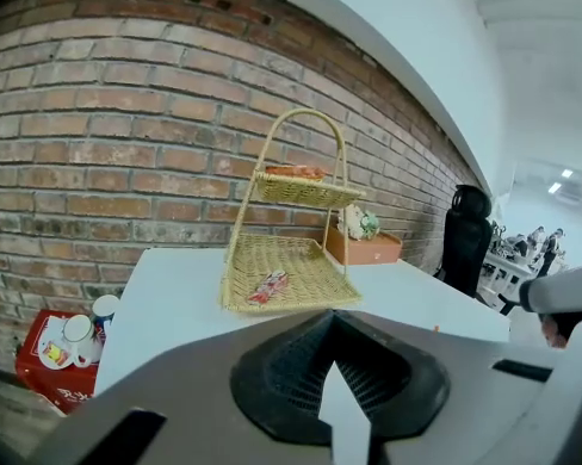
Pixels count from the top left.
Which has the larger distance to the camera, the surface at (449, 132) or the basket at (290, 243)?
surface at (449, 132)
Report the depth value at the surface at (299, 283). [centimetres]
36.3
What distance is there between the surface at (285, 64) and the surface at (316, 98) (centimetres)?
12.8
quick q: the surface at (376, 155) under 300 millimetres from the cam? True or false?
False.
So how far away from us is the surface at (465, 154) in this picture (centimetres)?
83.2
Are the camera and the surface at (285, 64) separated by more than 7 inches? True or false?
True.
